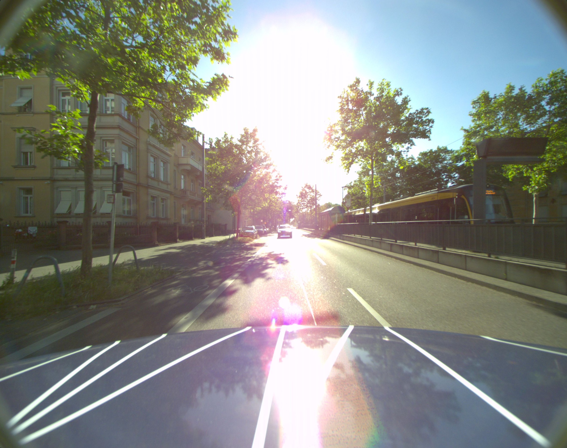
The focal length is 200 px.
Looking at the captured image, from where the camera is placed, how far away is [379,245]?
418 inches

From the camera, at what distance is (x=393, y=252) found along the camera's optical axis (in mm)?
9305

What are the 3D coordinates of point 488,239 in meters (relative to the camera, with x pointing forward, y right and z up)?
(5.00, 5.11, -0.33)

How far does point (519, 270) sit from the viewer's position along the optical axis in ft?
14.7

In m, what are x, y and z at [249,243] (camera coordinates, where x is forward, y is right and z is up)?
(18.53, -3.31, -1.62)

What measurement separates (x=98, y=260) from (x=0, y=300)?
22.0 ft

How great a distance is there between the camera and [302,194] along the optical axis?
143 ft

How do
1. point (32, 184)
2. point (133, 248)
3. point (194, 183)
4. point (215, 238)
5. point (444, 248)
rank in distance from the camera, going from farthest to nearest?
point (194, 183) → point (215, 238) → point (32, 184) → point (133, 248) → point (444, 248)

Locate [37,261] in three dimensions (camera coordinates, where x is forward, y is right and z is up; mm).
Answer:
(9702, -12031, -1711)

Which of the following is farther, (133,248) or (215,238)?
(215,238)

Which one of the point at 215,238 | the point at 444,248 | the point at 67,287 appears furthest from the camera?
the point at 215,238

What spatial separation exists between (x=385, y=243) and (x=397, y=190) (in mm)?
44990

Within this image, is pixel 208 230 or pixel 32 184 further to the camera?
pixel 208 230

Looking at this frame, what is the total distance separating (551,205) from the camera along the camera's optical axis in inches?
1204

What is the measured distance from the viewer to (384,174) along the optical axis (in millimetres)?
47423

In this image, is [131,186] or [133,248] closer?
[133,248]

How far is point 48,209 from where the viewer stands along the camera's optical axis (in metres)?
15.6

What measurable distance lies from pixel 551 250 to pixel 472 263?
1.72 metres

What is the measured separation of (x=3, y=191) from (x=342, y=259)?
25884 millimetres

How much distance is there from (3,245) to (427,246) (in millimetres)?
19783

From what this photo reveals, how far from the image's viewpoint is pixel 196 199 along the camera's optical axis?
27478mm

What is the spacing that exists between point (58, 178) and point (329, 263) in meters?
21.8

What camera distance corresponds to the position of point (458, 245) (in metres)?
5.89
